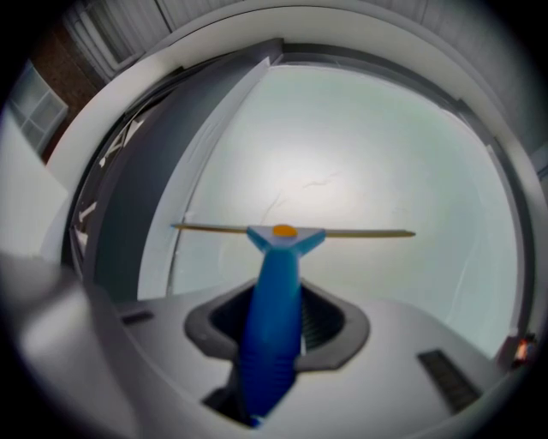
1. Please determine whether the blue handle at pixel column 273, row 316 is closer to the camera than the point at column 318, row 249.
yes
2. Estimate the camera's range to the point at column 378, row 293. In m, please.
About 0.126 meters.
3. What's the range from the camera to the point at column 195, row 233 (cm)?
The camera is 18.1 centimeters from the point at column 195, row 233.
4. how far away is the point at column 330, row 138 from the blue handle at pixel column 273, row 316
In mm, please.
I'd say 271 millimeters.
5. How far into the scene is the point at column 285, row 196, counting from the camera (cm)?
Maybe 18.2 centimeters.
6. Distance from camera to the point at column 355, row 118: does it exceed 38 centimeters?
no
